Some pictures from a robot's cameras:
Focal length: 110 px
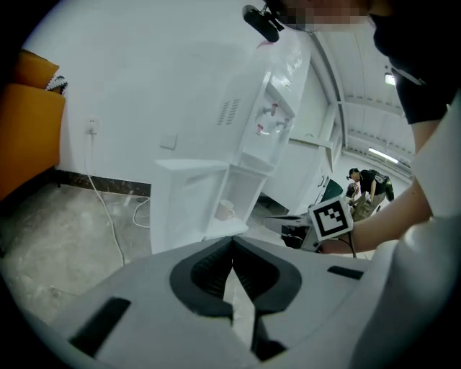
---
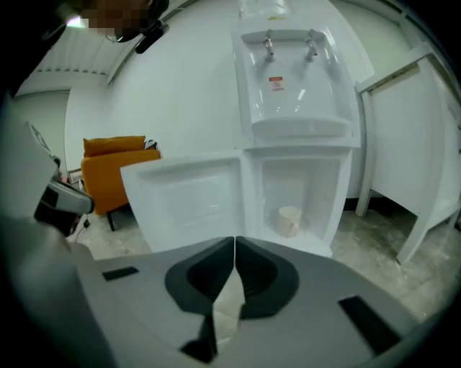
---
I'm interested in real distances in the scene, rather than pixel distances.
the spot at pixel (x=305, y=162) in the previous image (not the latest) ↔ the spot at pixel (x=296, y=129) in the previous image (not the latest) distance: 91.8 centimetres
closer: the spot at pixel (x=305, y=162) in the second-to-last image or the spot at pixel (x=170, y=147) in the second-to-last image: The spot at pixel (x=170, y=147) in the second-to-last image
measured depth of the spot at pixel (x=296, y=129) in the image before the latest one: 134.7 centimetres
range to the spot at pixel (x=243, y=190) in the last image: 28.7 centimetres
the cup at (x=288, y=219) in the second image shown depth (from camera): 33.5 centimetres
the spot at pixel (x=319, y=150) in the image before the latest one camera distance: 67.2 centimetres
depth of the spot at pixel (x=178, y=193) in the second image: 25.5 centimetres
